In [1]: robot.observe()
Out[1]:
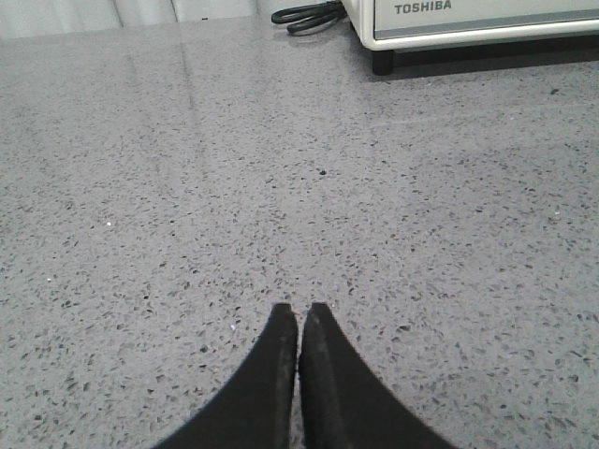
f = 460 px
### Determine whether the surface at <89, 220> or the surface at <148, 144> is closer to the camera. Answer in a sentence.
That would be the surface at <89, 220>.

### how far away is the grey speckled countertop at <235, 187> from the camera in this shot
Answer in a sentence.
I'd estimate 263 millimeters.

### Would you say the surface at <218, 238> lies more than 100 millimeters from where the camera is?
yes

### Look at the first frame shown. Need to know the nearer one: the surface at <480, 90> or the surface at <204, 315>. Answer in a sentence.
It's the surface at <204, 315>.

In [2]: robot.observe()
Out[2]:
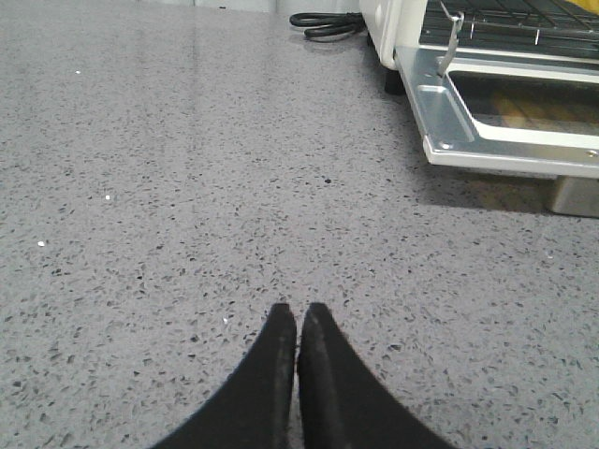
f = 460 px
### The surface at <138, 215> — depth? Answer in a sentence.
It's roughly 229 millimeters from the lens.

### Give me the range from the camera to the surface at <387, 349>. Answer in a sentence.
Its depth is about 173 millimeters.

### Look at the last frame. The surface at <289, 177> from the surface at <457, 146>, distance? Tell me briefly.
About 94 millimeters.

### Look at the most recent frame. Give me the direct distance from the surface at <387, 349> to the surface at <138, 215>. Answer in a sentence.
It comes to 135 millimeters.

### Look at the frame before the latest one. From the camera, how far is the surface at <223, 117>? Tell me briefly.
Looks like 346 millimeters.

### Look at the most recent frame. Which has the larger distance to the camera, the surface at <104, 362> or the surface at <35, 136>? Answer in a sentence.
The farther one is the surface at <35, 136>.

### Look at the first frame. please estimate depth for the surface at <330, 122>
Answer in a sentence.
The camera is 321 millimeters from the surface at <330, 122>.

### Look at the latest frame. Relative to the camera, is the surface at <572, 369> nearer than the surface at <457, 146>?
yes

